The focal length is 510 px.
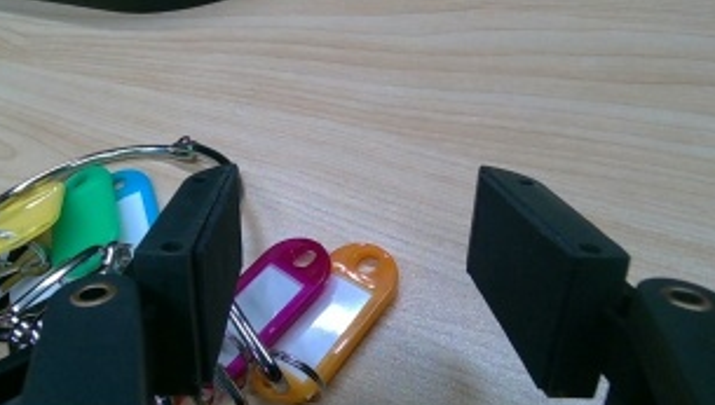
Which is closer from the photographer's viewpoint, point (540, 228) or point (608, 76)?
point (540, 228)

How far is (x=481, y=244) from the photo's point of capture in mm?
101

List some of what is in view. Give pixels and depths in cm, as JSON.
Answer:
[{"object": "pink tag", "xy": [273, 286], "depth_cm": 13.2}]

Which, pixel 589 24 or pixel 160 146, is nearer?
pixel 160 146

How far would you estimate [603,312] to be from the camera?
0.247 feet

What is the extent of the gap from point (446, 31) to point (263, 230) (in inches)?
4.51

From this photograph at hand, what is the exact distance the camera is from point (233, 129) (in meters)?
0.18

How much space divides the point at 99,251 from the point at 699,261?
0.15 metres

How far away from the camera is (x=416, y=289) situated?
0.14 m

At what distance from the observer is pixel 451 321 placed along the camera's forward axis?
0.422ft

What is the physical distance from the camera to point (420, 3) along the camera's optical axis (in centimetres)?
21.9

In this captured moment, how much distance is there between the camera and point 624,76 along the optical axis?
7.16 inches

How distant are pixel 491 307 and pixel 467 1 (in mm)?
162

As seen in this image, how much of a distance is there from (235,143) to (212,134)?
0.01m

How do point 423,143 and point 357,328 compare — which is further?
point 423,143

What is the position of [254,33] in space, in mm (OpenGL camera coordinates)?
(-45, 73, -215)

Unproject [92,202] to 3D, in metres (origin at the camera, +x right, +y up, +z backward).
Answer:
(-0.082, 0.000, -0.150)

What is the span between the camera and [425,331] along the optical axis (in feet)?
0.42
